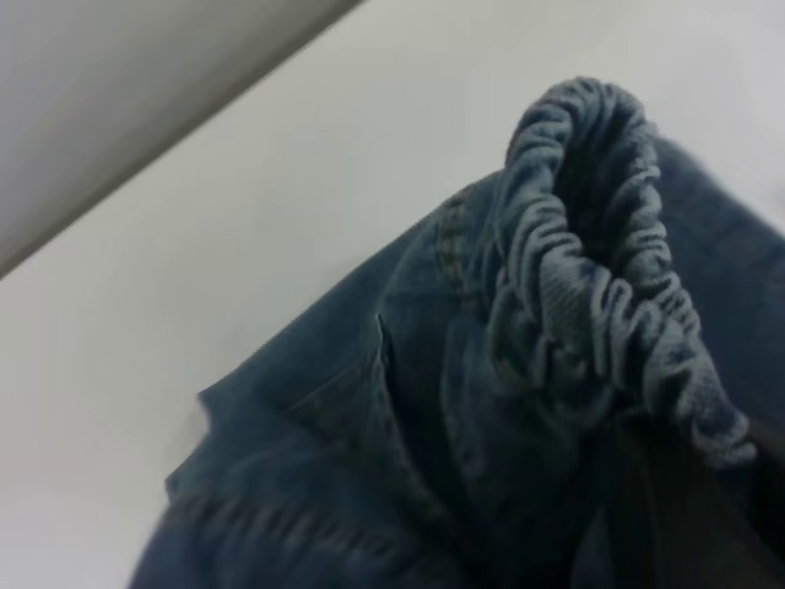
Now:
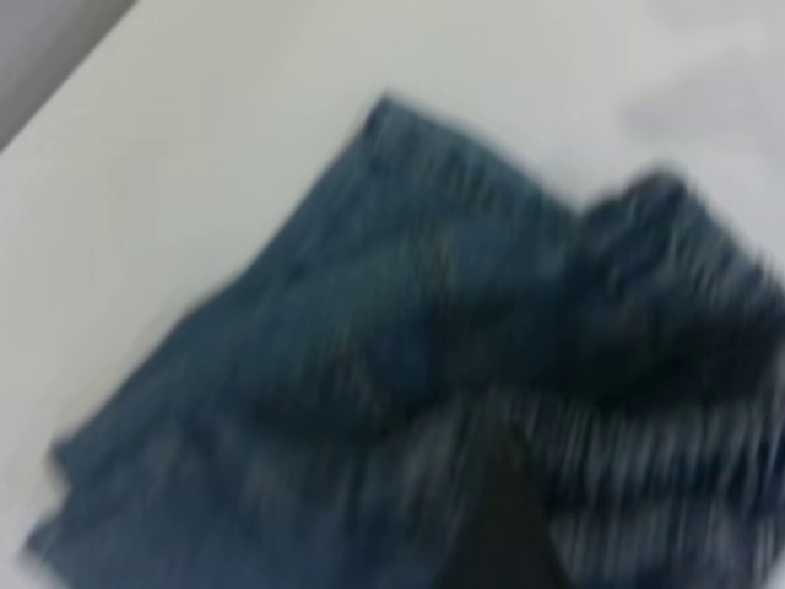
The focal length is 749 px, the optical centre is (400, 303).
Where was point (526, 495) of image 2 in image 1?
on the gripper
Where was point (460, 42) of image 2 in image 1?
[651, 100]
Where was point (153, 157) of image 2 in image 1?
[353, 157]
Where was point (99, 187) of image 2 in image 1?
[300, 175]
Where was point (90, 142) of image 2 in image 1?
[296, 135]
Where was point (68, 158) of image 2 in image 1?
[274, 145]
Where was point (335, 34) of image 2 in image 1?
[534, 75]
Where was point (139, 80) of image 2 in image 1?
[348, 87]
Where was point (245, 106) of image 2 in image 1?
[443, 125]
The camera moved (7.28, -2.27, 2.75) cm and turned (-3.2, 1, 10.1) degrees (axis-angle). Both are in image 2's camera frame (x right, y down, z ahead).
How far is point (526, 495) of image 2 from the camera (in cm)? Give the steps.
Match in image 1: it moves with the camera, so can't triangulate
Depth by eye ≈ 10.1 cm
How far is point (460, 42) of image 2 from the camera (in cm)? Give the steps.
Match in image 1: (651, 100)
Lens distortion: small
With the camera's turn undone = (651, 100) rotated by (3.2, -1, -10.1) degrees = (597, 15)
Disparity in x = 597 - 460 = 137 px
Pixels from centre = 597 - 400 = 197 px
Depth = (focal length * move right - pixels from centre * move ahead) / disparity = (749 * 7.28 - 197 * 2.75) / 137 = (5452.72 - 541.75) / 137 = 4910.97 / 137 = 35.8 cm
